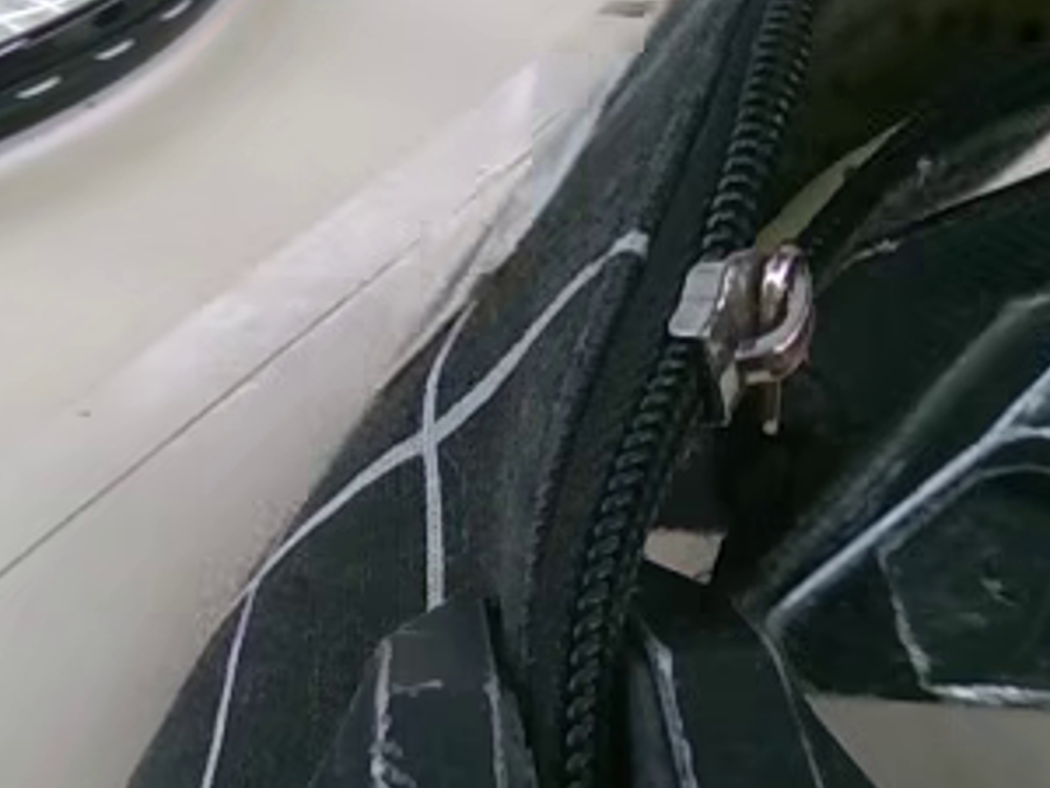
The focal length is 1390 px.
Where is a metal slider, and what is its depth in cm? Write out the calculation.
Location: (750, 302)
Endpoints: (729, 419), (751, 249)
Span in pixels = √((751 - 729)² + (419 - 249)²) = 171 px
True span ≈ 1.0 cm
Depth = focal length × true span / span in pixels = 1390 × 1.0 / 171 = 8.1 cm
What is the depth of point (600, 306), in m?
0.092
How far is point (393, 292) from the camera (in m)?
0.273
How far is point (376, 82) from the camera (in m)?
0.338
